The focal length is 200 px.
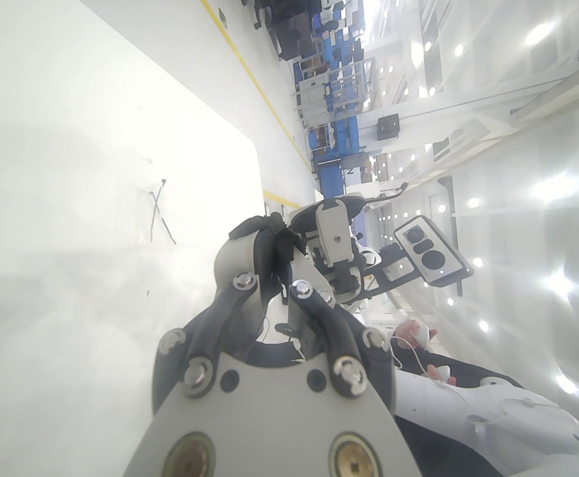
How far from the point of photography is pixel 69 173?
229 mm

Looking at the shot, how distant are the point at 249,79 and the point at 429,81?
4693mm

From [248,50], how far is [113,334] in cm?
333.5

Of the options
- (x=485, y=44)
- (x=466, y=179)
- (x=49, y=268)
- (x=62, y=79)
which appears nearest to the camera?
(x=49, y=268)

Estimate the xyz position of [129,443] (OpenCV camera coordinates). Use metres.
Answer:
(-0.185, 0.256, 0.250)

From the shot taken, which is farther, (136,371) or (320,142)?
(320,142)

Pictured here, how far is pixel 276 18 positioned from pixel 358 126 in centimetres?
287.7

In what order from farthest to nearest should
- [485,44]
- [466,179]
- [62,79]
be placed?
1. [466,179]
2. [485,44]
3. [62,79]

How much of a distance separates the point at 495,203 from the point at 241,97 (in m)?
5.206

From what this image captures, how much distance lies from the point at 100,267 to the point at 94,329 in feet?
0.233

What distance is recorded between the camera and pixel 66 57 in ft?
0.783

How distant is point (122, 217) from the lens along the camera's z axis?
0.278 meters

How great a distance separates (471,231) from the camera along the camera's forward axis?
4595mm

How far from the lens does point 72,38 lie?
0.810ft

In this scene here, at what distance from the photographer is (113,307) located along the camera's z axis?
0.255 m

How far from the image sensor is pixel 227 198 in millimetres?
541

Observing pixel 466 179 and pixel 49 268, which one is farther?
pixel 466 179

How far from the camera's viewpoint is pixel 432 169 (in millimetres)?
5206

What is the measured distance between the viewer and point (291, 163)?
157.63 inches

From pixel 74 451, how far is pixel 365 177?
6.716 m

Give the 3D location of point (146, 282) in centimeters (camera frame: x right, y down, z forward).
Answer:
(-19.6, 6.7, 30.0)

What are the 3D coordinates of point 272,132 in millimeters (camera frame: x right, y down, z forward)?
(-93, -1636, 3136)

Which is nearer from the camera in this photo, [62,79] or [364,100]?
[62,79]
